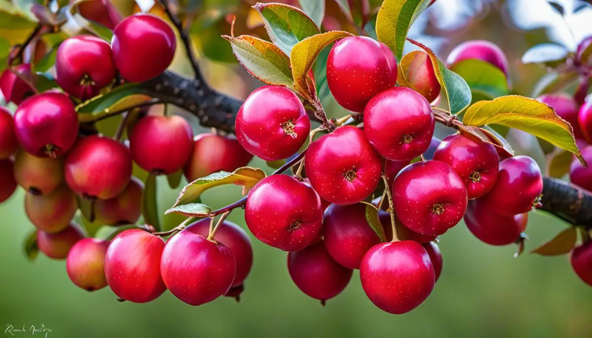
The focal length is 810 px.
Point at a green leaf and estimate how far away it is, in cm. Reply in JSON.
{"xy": [524, 120], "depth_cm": 33.9}
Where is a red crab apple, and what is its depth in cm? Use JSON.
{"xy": [343, 166], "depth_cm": 31.2}
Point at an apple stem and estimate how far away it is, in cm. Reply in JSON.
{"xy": [390, 207], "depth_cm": 33.5}
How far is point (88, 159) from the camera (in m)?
0.411
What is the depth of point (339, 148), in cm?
31.2
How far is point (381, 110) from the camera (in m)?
0.314
